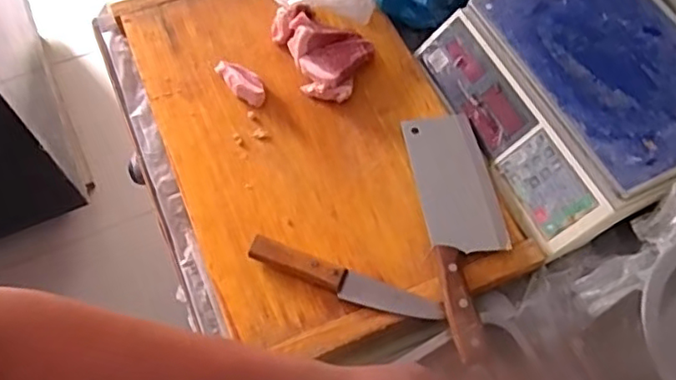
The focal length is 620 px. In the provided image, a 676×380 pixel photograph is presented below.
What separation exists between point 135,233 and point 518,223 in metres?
1.320

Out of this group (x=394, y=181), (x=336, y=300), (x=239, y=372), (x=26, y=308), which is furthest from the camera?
(x=394, y=181)

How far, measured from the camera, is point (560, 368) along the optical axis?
693 millimetres

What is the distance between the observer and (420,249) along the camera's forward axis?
72.6cm

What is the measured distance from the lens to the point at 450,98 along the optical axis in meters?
0.850

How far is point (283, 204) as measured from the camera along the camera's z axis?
763 millimetres

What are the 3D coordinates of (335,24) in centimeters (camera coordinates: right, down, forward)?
(-0.4, -23.8, 88.0)

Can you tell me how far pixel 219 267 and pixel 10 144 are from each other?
0.790m

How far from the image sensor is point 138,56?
34.66 inches

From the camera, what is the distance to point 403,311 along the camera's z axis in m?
0.688

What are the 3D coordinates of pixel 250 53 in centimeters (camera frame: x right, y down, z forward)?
(-12.7, -19.8, 88.8)

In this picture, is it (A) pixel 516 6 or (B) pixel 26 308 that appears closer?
(B) pixel 26 308

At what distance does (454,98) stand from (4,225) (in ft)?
3.734

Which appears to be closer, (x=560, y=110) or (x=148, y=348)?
(x=148, y=348)

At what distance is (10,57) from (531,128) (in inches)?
59.13

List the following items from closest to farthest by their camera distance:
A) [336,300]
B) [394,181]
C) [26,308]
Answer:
[26,308] < [336,300] < [394,181]

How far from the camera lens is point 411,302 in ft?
2.269

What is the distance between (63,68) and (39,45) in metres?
0.109

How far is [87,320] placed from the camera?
40.9 cm

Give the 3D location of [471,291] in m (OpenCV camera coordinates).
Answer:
(0.152, 0.115, 0.707)

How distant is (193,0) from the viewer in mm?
934

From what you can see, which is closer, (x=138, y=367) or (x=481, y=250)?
(x=138, y=367)

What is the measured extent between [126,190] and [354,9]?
1174mm
